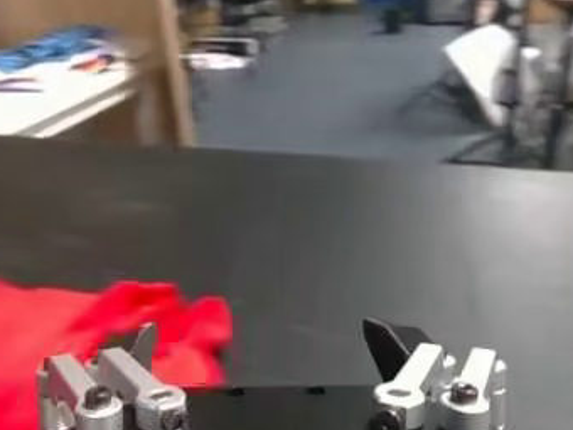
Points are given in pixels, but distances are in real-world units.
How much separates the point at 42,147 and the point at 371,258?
477mm

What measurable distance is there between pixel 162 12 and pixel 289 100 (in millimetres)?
2755

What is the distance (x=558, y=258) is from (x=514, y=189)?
11.8 cm

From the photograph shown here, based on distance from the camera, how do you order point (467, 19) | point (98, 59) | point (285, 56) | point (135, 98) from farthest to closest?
1. point (467, 19)
2. point (285, 56)
3. point (135, 98)
4. point (98, 59)

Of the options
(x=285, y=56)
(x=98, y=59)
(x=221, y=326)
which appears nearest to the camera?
(x=221, y=326)

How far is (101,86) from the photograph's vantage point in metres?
1.059

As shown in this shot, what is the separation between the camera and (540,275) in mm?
405

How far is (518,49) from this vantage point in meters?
2.072

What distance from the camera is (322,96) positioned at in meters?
3.794

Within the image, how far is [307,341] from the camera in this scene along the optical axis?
353 millimetres

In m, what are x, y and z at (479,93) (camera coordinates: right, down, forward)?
(0.992, -0.631, 2.964)

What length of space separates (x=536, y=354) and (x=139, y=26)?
55.61 inches

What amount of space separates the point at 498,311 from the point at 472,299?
1.9cm

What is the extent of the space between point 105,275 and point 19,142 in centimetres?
39.3

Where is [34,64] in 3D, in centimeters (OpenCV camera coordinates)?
(-47.4, -28.2, 99.6)

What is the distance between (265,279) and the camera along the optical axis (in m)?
0.416

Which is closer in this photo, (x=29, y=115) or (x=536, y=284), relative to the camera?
(x=536, y=284)

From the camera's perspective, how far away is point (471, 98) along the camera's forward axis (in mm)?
3438

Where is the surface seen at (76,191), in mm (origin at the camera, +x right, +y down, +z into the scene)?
(-223, -25, 571)

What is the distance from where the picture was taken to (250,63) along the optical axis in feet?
15.648

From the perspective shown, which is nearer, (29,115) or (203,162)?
(203,162)

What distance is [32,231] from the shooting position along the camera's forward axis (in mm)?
495

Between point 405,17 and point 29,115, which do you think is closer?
point 29,115
